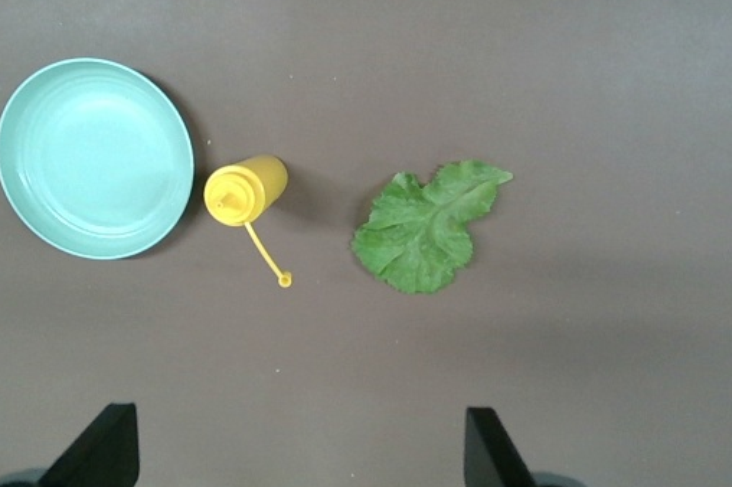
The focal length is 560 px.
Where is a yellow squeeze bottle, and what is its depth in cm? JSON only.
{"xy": [245, 190], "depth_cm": 41.8}
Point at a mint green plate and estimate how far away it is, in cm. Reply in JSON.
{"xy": [97, 156], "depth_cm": 56.5}
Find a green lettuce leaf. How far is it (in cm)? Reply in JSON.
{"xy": [428, 226], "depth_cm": 55.8}
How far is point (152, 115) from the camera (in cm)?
55.2
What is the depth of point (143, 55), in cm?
54.9
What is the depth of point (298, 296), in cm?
59.3
